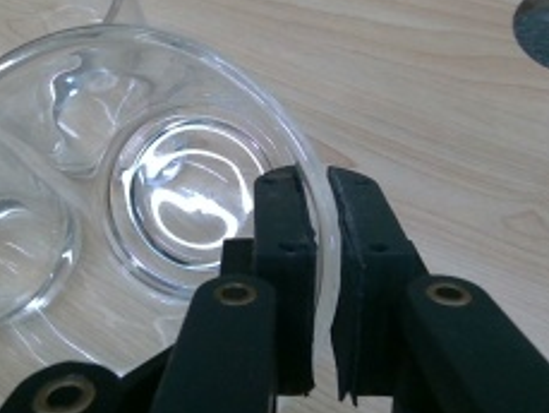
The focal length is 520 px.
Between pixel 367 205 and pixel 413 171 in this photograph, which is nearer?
pixel 367 205

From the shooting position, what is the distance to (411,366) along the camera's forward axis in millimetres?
75

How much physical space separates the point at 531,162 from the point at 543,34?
0.07 meters

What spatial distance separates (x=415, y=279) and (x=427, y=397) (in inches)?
0.63

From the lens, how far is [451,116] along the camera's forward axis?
0.746 ft

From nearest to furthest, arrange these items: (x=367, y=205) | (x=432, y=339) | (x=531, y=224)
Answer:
(x=432, y=339) → (x=367, y=205) → (x=531, y=224)

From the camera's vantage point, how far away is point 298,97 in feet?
0.78

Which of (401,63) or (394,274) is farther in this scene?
(401,63)

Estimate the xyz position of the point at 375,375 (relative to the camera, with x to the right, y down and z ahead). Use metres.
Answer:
(0.015, 0.026, 0.081)

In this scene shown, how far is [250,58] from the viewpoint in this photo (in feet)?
0.81

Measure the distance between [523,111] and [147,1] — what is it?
19.2 cm

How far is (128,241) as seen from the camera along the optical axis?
0.541 ft

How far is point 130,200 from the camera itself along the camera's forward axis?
165mm

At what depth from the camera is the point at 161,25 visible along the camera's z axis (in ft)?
0.85

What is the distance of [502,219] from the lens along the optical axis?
0.691ft

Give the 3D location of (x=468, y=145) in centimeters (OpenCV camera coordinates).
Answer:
(8.3, -2.6, 22.2)

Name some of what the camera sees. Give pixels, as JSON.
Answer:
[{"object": "cup", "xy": [123, 205]}]
